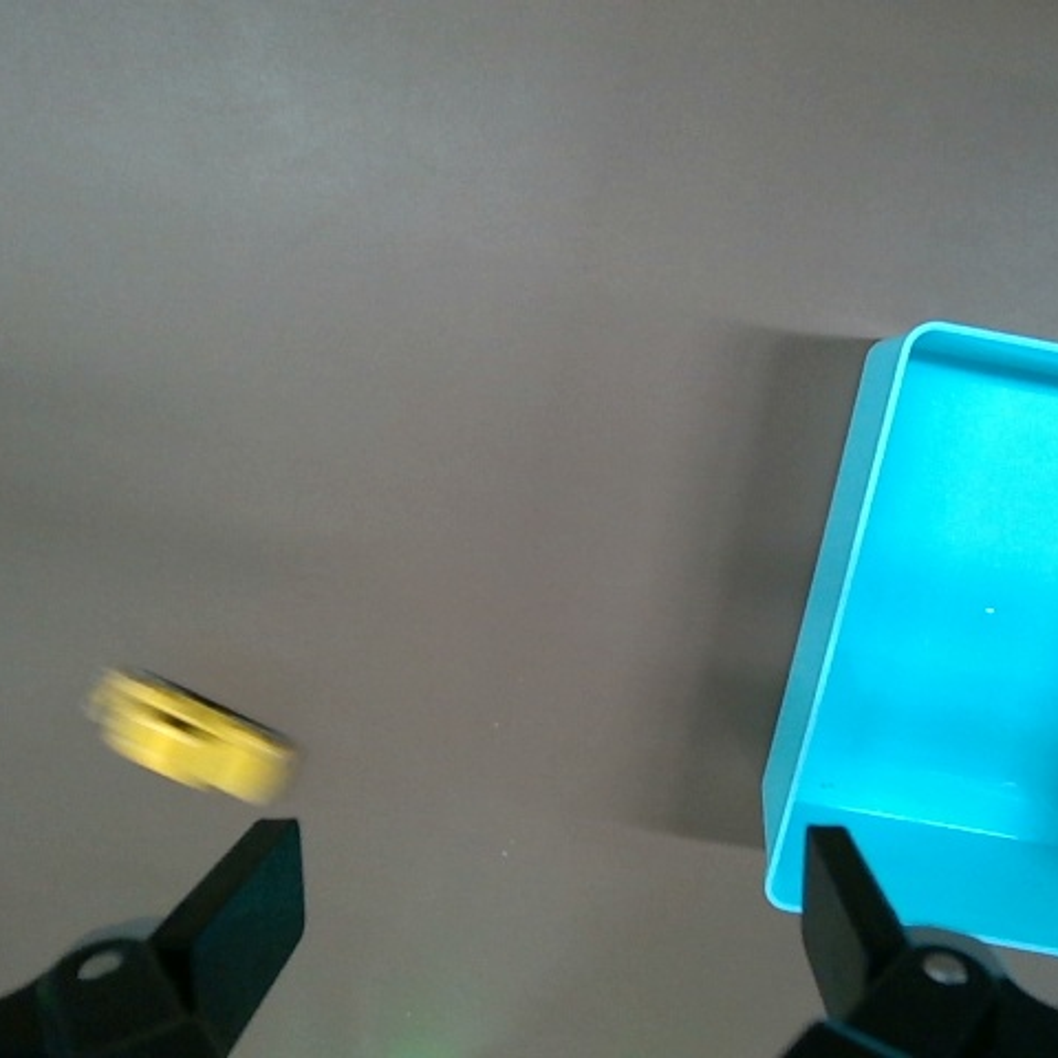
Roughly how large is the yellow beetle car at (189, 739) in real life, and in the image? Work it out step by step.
Actual size ≈ 14.3 cm
Edge pixels: (91, 692), (286, 786)
Size in the image = √((286 - 91)² + (786 - 692)²) = 216 px
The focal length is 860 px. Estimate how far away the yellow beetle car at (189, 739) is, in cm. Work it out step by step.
Distance = focal length · actual size / size in the image = 860 · 14.3 / 216 = 56.9 cm
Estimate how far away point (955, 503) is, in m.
0.512
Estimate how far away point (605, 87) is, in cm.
46.4
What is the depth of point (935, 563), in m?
0.521
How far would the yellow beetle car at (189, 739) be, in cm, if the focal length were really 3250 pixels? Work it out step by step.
Distance = focal length · actual size / size in the image = 3250 · 14.3 / 216 = 215.2 cm
